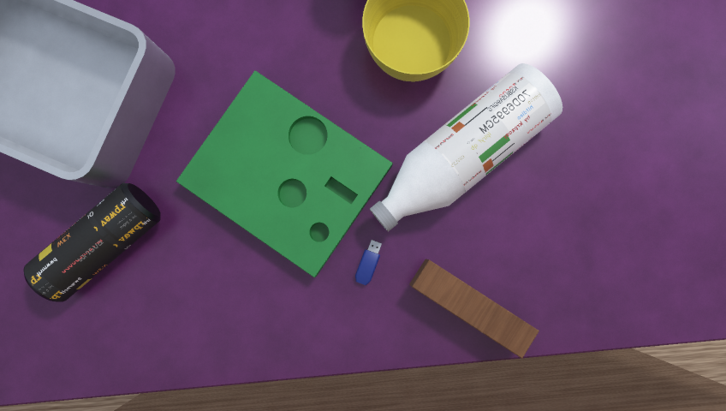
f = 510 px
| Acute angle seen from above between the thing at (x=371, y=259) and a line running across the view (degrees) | 69 |
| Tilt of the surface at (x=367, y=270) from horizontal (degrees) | 1 |
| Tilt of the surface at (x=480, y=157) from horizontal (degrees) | 30 |
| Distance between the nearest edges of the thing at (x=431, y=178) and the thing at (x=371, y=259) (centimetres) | 2.2 |
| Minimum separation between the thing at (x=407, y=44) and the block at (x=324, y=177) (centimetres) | 7.4 |
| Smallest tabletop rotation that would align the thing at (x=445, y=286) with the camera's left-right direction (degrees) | 33 |
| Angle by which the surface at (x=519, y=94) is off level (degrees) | 13 |
